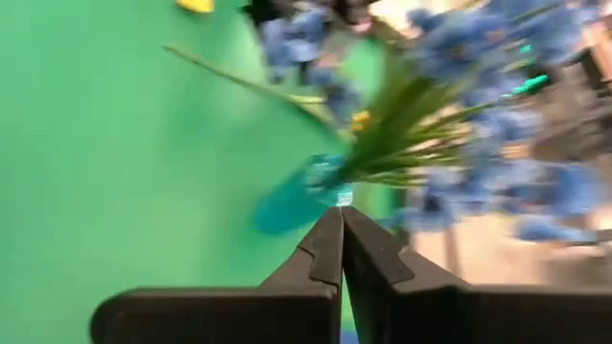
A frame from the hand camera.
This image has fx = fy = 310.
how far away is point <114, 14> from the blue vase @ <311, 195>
Estimated: 33.5 cm.
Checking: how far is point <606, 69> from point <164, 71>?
The distance is about 346.2 cm.
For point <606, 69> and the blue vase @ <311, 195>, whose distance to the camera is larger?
Point <606, 69> is more distant.
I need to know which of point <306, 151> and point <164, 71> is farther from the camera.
That's point <306, 151>.
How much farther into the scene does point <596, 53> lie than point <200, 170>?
Estimated 223.6 cm.
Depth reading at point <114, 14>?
Maybe 38.1 cm.
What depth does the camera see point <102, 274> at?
27.2 cm or so.
